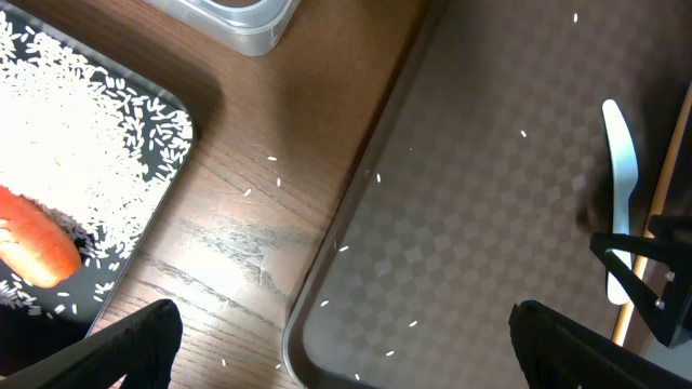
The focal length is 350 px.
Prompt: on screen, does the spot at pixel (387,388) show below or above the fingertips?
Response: below

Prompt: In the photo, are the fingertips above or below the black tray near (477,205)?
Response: below

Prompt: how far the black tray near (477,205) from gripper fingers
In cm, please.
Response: 20.2 centimeters

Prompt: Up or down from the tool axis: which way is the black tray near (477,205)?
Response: down

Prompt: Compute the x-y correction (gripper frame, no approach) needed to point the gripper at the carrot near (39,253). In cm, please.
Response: left by 18.2 centimeters, down by 4.9 centimeters

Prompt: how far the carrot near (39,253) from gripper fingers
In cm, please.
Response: 21.3 centimeters

